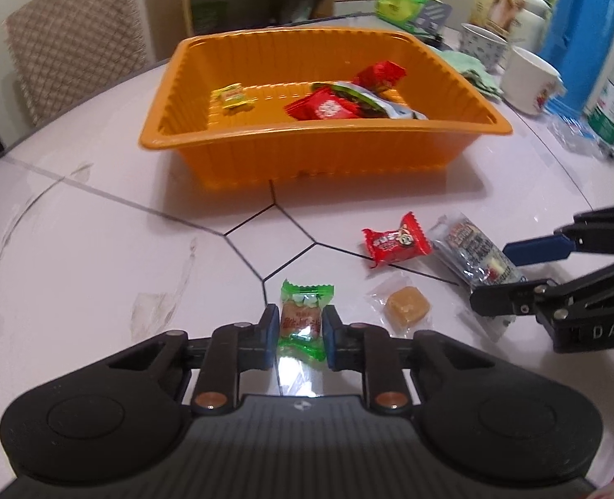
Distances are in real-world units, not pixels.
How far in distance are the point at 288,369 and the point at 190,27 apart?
923 mm

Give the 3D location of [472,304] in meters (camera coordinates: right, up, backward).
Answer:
(0.102, -0.035, -0.168)

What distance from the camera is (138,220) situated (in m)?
0.21

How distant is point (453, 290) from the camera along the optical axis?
0.19 meters

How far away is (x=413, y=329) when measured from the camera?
17.7 centimetres

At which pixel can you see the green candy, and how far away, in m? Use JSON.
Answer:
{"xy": [302, 320], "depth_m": 0.155}

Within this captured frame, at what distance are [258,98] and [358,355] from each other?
296mm

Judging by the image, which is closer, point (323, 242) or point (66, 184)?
point (323, 242)

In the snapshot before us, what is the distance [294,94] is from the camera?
0.31m

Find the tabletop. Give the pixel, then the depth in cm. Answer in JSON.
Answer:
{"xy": [103, 264], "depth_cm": 18.9}

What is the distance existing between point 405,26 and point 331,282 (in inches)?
23.79

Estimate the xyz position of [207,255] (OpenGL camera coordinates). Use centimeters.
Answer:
(-6.6, -0.4, -19.9)

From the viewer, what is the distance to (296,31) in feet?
0.92

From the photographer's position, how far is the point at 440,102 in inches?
10.35

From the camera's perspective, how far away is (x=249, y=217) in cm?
21.8

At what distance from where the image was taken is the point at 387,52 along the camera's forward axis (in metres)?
0.31

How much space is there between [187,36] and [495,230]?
0.91 metres

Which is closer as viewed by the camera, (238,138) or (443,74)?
(238,138)

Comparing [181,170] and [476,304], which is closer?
[476,304]
